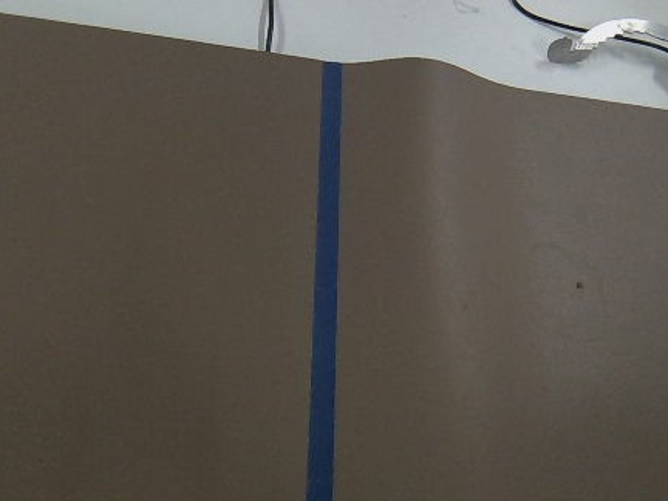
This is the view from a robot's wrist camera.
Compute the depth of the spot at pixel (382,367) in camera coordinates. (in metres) about 0.299 m
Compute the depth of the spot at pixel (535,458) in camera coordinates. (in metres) about 0.290 m
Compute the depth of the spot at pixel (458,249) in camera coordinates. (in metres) about 0.333 m
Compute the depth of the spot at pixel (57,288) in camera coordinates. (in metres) about 0.294 m
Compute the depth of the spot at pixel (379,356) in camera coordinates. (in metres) about 0.301 m
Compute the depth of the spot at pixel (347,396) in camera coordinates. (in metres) about 0.291 m
